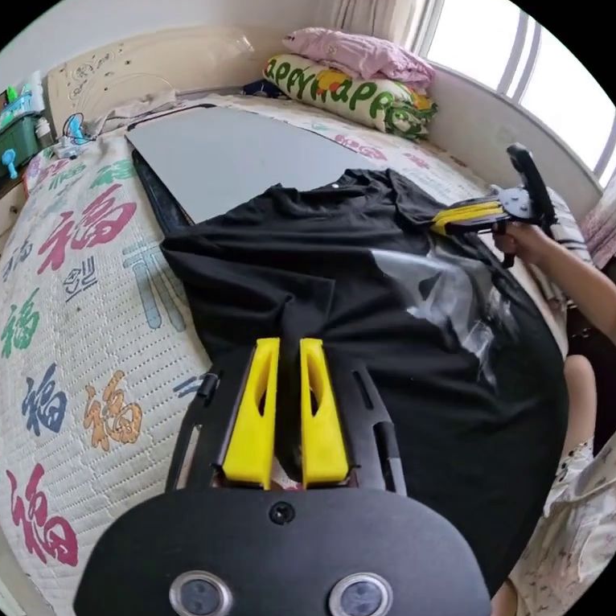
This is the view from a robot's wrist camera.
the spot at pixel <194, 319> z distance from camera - 23 cm
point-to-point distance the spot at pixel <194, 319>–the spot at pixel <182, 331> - 2 cm
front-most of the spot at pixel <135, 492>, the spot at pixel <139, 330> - the spot at pixel <135, 492>
